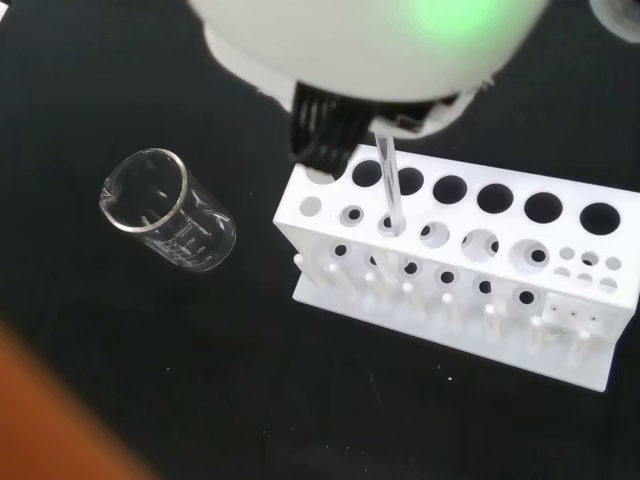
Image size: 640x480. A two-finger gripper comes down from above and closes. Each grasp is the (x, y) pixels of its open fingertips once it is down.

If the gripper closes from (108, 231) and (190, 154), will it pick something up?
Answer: Yes

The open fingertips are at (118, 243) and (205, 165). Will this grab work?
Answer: Yes

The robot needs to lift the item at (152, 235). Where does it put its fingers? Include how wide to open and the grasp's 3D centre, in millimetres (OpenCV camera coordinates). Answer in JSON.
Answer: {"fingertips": [[121, 247], [201, 162]], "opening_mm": 90, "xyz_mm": [-125, -28, 477]}

